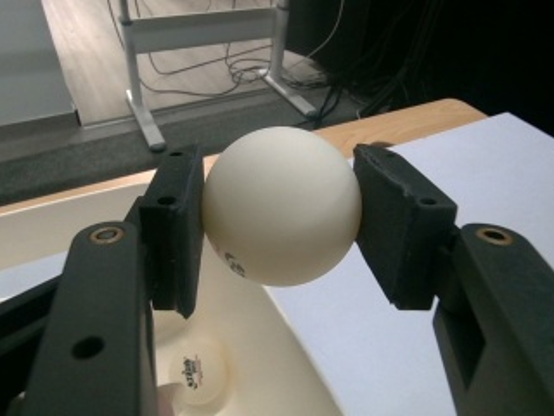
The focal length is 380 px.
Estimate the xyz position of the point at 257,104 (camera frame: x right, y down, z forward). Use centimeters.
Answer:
(-10.8, -54.5, 198.4)

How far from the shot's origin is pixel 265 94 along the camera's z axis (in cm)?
207.8

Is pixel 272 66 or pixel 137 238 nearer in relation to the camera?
pixel 137 238

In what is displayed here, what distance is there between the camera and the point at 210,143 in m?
1.677

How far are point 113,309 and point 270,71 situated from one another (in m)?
2.186

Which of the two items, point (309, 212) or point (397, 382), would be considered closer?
point (309, 212)

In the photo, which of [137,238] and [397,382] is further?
[397,382]

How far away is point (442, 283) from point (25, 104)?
6.158 ft

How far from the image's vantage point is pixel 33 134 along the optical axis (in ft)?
5.147

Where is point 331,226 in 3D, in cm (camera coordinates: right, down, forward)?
(1.4, 0.5, 10.2)

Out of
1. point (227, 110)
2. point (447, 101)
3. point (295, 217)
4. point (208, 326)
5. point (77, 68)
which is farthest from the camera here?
point (77, 68)

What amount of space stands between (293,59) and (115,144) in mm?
1240

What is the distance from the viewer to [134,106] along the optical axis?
1.743 m

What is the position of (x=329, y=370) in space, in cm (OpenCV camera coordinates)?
(4.1, 12.5, 29.3)

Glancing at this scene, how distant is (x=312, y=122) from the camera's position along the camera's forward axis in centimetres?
189.6

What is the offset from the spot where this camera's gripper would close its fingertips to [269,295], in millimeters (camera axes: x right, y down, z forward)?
(-2, 44, 60)

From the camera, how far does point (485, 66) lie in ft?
4.717

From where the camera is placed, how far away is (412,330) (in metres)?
0.329

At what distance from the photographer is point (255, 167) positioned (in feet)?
0.337

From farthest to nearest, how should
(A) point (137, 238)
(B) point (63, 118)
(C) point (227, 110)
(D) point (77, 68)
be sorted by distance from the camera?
(D) point (77, 68) → (C) point (227, 110) → (B) point (63, 118) → (A) point (137, 238)

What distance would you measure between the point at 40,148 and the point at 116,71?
786mm

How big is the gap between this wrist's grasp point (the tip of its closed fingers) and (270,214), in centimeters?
1.1

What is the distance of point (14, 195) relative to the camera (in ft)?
4.279

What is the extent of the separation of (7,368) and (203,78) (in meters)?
2.249

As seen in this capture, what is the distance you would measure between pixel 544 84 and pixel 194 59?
5.920ft

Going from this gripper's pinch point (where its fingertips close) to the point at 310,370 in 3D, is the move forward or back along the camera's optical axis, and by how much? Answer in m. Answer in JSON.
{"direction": "forward", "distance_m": 0.039}

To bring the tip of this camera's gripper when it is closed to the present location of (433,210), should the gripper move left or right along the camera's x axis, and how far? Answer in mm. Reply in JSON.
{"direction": "right", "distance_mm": 36}
